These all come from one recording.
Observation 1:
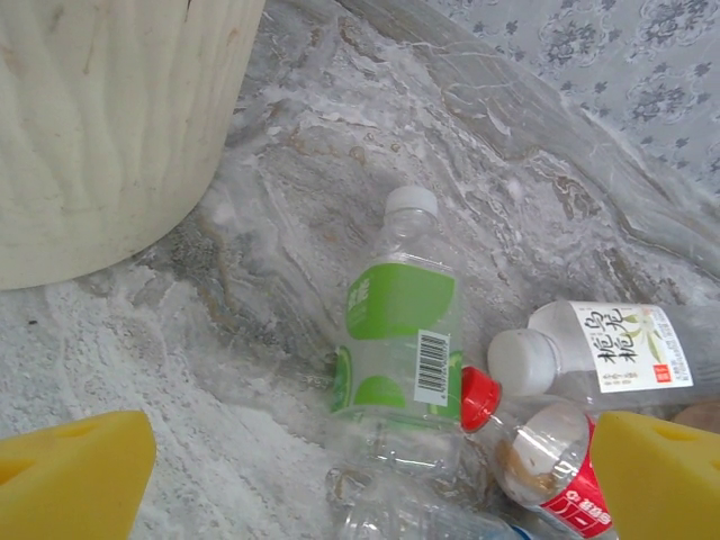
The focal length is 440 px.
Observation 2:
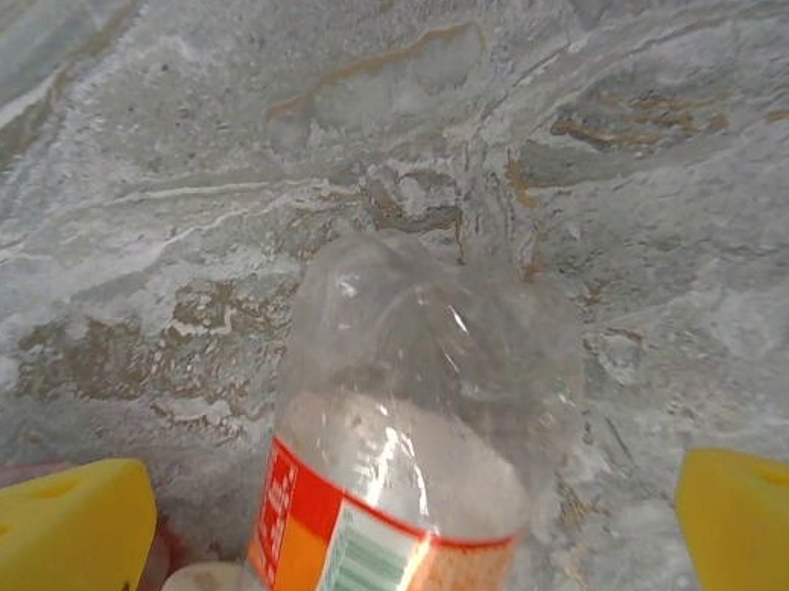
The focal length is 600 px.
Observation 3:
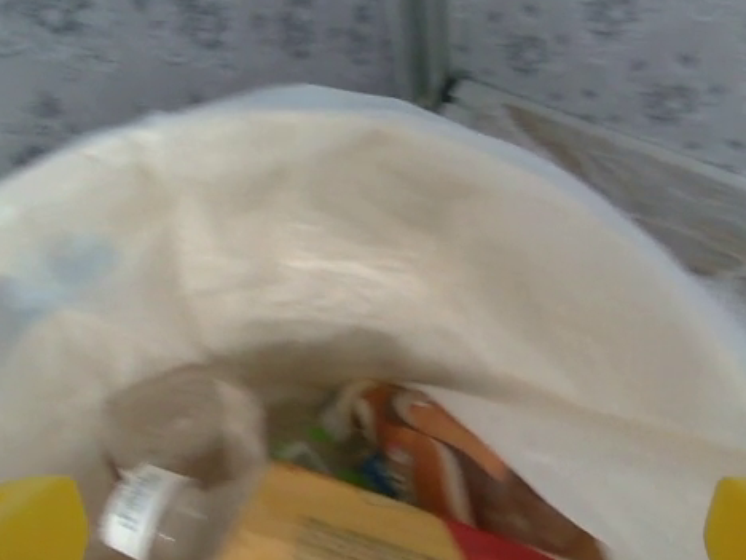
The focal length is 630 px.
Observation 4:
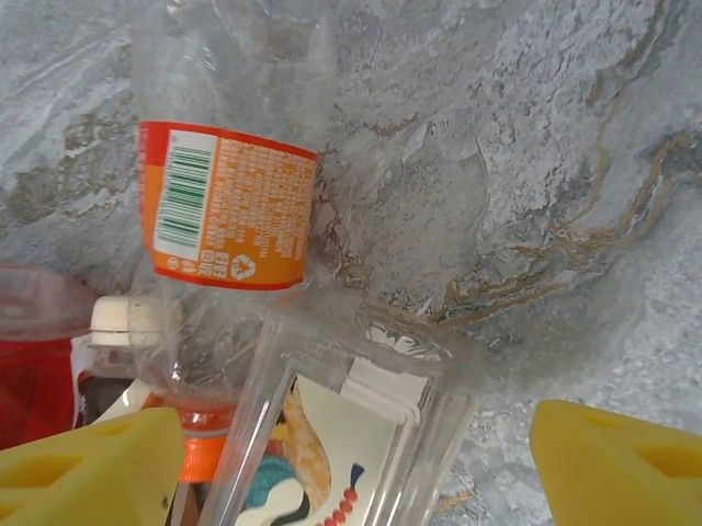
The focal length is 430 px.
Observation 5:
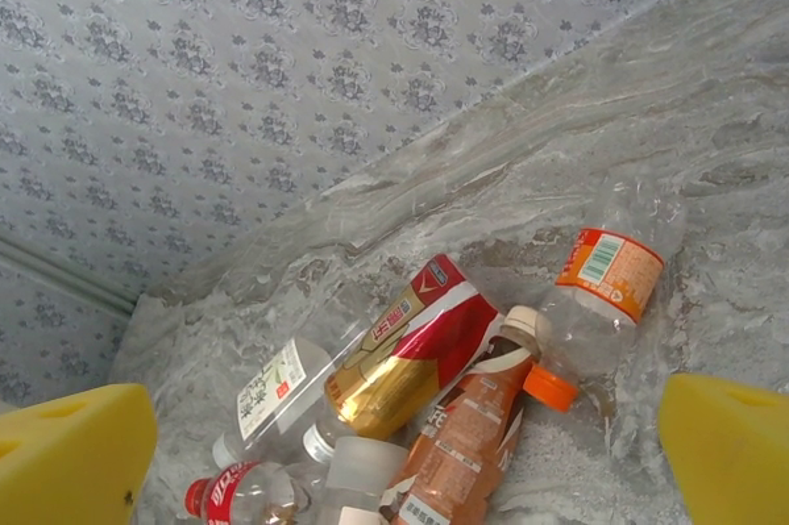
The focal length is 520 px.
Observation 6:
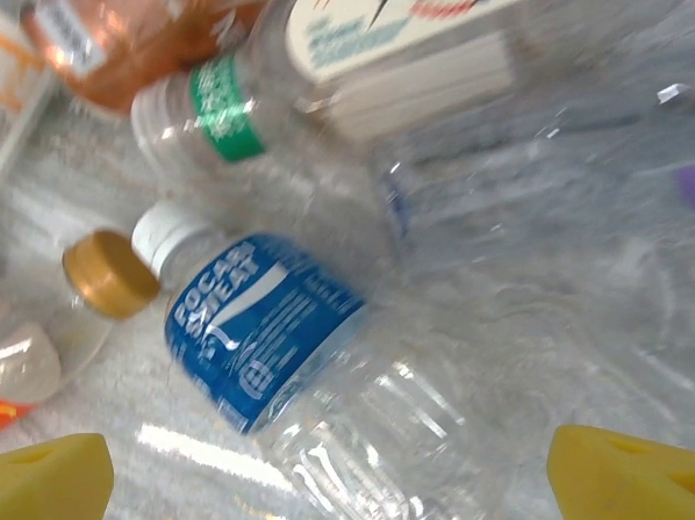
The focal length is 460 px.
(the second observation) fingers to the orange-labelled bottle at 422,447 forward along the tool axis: 14 millimetres.
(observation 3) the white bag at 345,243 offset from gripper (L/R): Left by 17 millimetres.
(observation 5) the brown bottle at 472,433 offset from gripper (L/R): Right by 43 millimetres.
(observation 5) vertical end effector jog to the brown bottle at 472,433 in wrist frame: Down by 182 millimetres.
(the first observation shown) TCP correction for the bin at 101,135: Left by 84 millimetres, then up by 51 millimetres.
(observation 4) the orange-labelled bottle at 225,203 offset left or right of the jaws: Left by 34 millimetres.
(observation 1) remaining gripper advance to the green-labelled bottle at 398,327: 109 millimetres.
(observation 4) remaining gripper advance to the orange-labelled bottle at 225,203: 37 millimetres.
